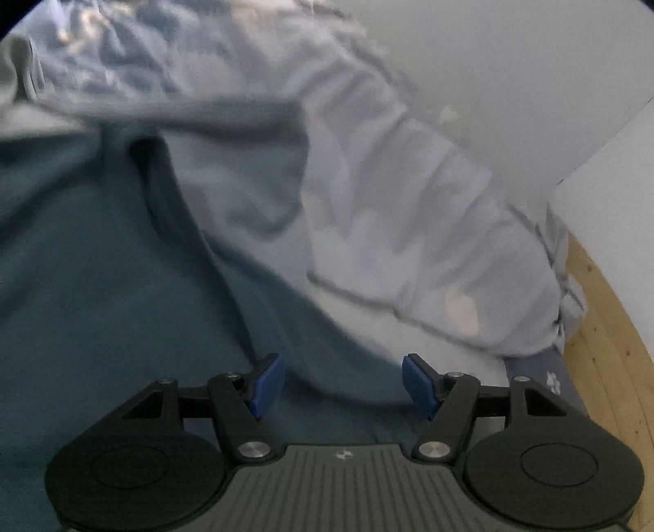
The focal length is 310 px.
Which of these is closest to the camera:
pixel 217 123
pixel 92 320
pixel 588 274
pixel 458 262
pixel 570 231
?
pixel 92 320

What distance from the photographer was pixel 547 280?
0.66 meters

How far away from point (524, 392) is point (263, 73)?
0.47 metres

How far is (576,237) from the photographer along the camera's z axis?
36.05 inches

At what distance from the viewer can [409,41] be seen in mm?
712

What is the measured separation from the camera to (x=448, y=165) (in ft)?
1.90

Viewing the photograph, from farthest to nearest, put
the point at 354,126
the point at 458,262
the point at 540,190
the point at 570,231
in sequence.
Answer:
the point at 540,190, the point at 570,231, the point at 458,262, the point at 354,126

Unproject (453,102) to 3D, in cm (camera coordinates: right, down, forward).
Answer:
(37.9, -63.1, 86.8)

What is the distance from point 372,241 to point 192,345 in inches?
13.03

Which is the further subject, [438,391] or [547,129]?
[547,129]

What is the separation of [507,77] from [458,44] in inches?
8.92

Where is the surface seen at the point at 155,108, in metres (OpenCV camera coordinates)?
(-0.172, -0.162, 0.205)

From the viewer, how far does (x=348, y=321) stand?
12.64 inches

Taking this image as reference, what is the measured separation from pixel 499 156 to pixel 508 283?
1.719ft

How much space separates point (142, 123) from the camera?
8.06 inches

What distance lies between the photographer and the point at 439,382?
0.10 m

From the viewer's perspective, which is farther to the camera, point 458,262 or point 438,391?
point 458,262

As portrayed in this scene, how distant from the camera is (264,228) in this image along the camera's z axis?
260mm

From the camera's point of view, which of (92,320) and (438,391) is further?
(92,320)

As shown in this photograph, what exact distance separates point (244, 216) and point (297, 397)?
150mm

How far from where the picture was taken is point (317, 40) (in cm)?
40.1

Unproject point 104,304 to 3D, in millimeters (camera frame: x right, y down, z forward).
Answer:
(-128, 10, 127)

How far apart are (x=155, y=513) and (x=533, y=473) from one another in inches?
3.05
